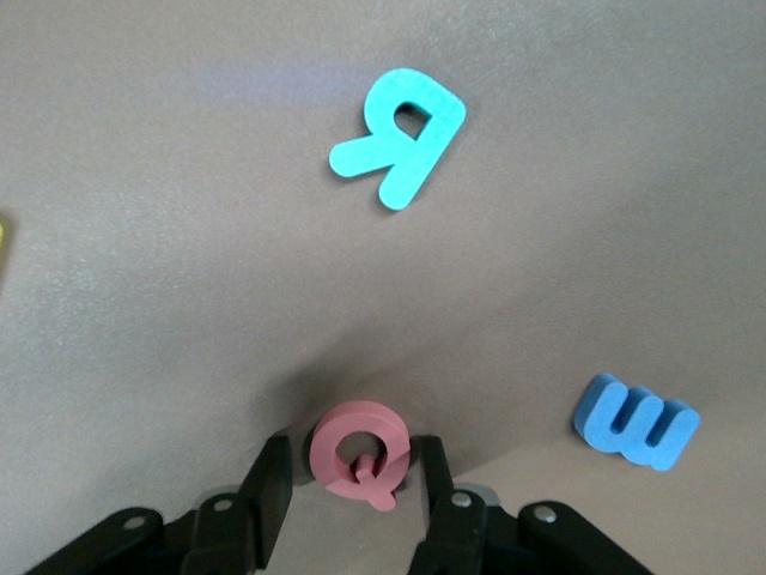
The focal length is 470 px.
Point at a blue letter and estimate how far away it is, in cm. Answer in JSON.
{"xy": [411, 156], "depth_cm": 12.6}
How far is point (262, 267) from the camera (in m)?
0.139
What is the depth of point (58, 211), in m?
0.133
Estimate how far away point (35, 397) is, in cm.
14.6
